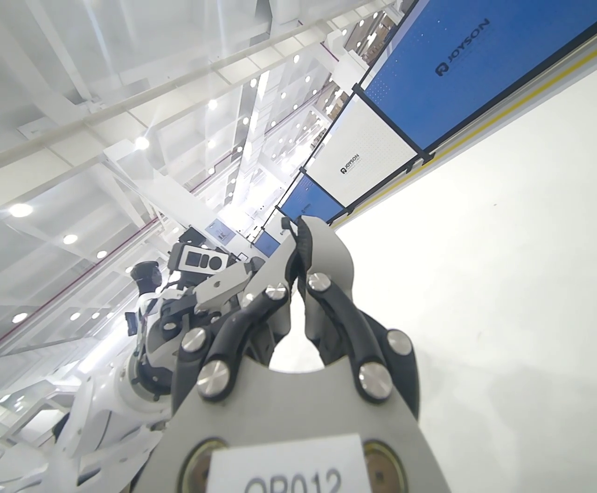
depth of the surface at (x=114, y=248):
6.8 m.
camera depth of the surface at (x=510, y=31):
1.5 m.
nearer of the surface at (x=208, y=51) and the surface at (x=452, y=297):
The surface at (x=452, y=297).
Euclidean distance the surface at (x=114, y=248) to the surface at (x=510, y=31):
9.5 m.
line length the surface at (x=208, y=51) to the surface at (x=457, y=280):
8.6 m.
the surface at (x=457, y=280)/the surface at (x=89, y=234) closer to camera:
The surface at (x=457, y=280).
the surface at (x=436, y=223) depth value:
0.3 m.
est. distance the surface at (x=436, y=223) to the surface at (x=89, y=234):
8.5 m.
